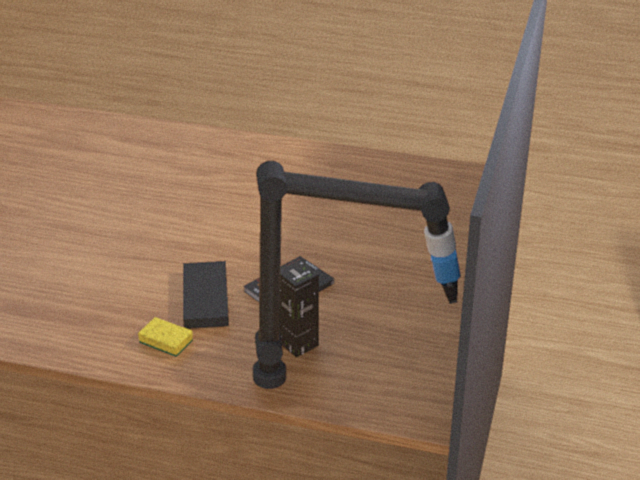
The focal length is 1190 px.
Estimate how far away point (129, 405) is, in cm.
359.2
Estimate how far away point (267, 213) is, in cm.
228.9
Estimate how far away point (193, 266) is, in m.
2.843
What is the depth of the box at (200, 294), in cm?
275.9
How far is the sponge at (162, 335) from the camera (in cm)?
276.0
